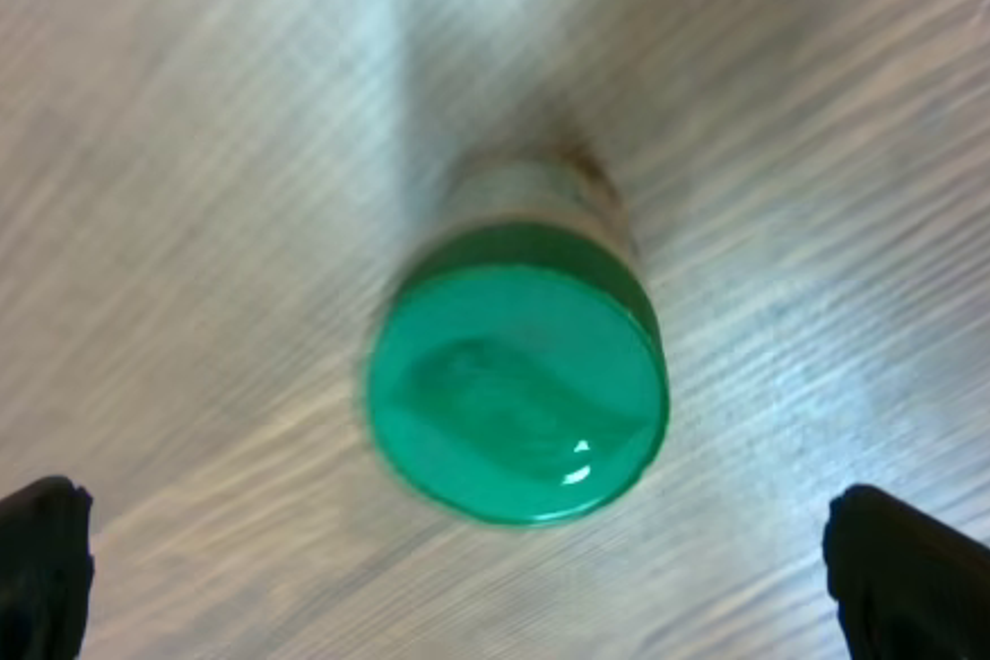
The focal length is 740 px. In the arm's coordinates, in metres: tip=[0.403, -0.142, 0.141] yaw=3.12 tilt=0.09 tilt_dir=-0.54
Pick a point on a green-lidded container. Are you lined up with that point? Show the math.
Green-lidded container: at (516, 396)
Spot straight below the gripper: (500, 308)
Offset right in the image ≈ 0.003 m
Offset up in the image ≈ -0.021 m
Image right, in the arm's axes = (cos(yaw), sin(yaw)) = (cos(3.12), sin(3.12)) = (-1.000, 0.022)
Image up, in the arm's axes = (-sin(yaw), cos(yaw)) = (-0.022, -1.000)
Move = offset right × image right + offset up × image up = 0.003 × (-1.000, 0.022) + (-0.021) × (-0.022, -1.000) = (-0.003, 0.021) m
New position = tip + move = (0.403, -0.142) + (-0.003, 0.021) = (0.400, -0.121) m
Distance to move = √((-0.003)² + 0.021²) = 0.021 m
Lined up (within 0.02 m)? 0.021 ≥ 0.02, so no
